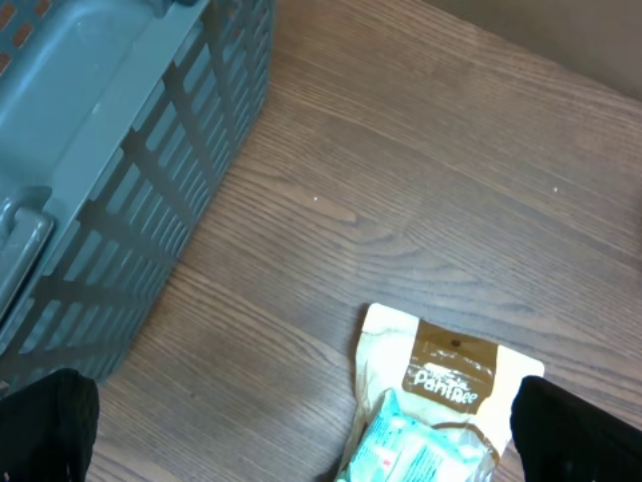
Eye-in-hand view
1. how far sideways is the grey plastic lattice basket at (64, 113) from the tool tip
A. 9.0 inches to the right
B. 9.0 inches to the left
B. 9.0 inches to the left
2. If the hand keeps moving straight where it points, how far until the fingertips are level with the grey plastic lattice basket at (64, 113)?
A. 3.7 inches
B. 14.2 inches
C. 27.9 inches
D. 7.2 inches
B. 14.2 inches
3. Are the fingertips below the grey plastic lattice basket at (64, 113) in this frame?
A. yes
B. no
A. yes
